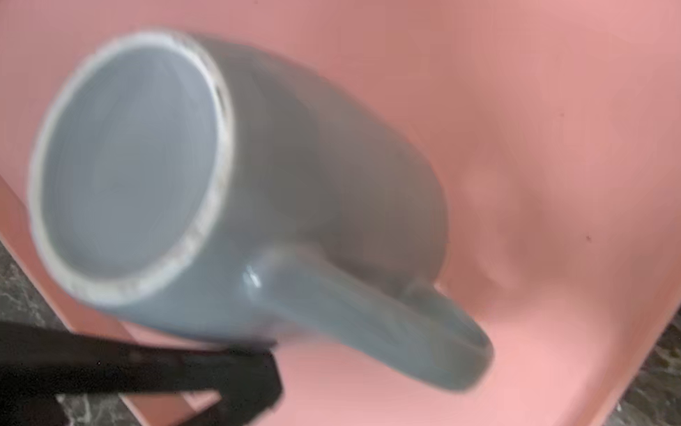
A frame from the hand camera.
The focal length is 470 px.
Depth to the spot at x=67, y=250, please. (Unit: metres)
0.108 m.
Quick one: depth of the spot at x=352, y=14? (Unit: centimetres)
20.6 cm.
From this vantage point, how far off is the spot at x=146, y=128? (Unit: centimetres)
11.3 cm.
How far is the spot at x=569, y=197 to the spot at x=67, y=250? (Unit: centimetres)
14.3 cm.
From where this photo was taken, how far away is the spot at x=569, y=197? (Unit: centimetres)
15.4 cm.
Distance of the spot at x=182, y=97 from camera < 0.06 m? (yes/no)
No.
